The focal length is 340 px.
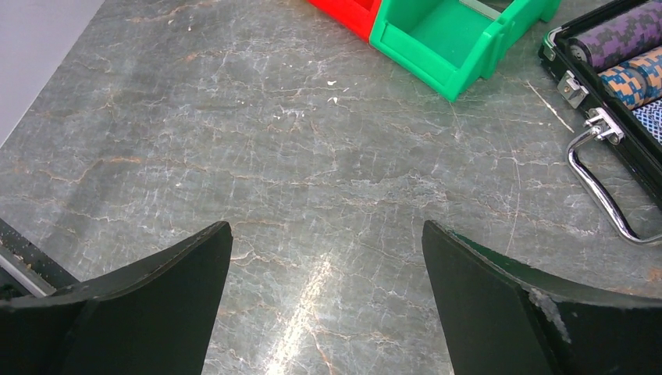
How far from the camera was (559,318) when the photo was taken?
0.200 ft

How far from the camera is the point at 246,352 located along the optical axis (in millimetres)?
330

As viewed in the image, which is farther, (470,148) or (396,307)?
(470,148)

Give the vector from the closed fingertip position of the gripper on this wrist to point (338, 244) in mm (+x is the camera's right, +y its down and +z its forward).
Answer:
(10, 38, 190)

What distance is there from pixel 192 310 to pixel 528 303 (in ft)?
0.307

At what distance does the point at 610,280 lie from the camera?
0.267 meters

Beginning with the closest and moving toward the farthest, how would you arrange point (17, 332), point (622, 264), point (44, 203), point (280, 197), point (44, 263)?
1. point (17, 332)
2. point (622, 264)
3. point (280, 197)
4. point (44, 263)
5. point (44, 203)

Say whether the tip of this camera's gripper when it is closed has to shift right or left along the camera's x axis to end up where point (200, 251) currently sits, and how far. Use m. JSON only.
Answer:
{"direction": "left", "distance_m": 0.042}

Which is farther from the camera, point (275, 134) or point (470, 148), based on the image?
point (275, 134)

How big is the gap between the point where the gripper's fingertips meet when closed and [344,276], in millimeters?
191

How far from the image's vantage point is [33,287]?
16.99 inches

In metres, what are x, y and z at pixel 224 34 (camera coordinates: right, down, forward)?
(-0.152, -0.223, 0.486)

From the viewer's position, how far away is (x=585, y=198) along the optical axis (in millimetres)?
291

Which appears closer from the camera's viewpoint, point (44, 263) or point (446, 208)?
point (446, 208)

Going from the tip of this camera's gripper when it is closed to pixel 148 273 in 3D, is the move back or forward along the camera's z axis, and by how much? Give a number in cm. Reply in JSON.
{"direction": "back", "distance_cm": 6.4}

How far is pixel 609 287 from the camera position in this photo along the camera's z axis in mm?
266

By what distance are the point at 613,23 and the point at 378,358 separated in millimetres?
354

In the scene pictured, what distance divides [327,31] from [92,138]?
0.375 m

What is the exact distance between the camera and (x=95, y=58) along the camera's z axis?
55.5cm

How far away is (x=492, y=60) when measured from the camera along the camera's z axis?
0.314 meters

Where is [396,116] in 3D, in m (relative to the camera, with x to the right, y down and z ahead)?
(0.073, -0.079, 0.367)

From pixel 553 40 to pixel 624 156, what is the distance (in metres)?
0.120

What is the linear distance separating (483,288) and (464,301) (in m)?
0.015

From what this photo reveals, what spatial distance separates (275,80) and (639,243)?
15.62 inches

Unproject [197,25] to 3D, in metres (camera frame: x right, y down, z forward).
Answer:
(-0.201, -0.249, 0.509)

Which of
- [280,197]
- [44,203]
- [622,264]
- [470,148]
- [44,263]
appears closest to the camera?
[622,264]

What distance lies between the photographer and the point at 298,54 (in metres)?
0.434
